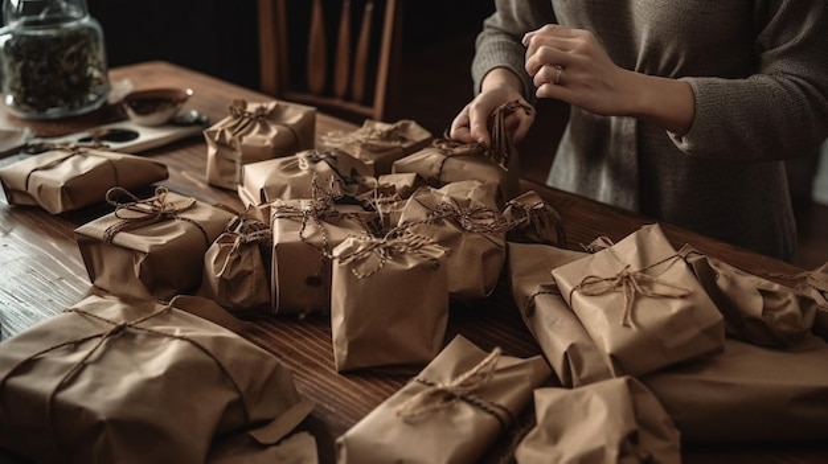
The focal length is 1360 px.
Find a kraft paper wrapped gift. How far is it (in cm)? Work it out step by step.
Position in the image: (642, 304)
Edge pixels: (573, 262), (718, 352)
Size in the image = √((718 − 573)² + (352 − 262)²) = 171 px
Real size ≈ 17.0 cm
Depth = focal length × real size ÷ size in the image = 1360 × 17.0 ÷ 171 = 135.2 cm
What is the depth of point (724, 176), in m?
1.95
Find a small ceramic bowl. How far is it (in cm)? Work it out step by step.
Position in the image: (155, 105)
Edge pixels: (126, 111), (192, 94)
Size in the image = √((192 − 126)² + (111 − 94)²) = 68 px
Real size ≈ 10.5 cm
Depth = focal length × real size ÷ size in the image = 1360 × 10.5 ÷ 68 = 210.0 cm
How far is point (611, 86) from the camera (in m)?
1.63
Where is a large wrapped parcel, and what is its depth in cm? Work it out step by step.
Position in the image: (151, 245)
Edge pixels: (85, 263), (234, 216)
Size in the image = √((234 − 85)² + (263 − 216)²) = 156 px
Real size ≈ 17.9 cm
Depth = focal length × real size ÷ size in the image = 1360 × 17.9 ÷ 156 = 156.1 cm
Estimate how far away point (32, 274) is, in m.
1.60
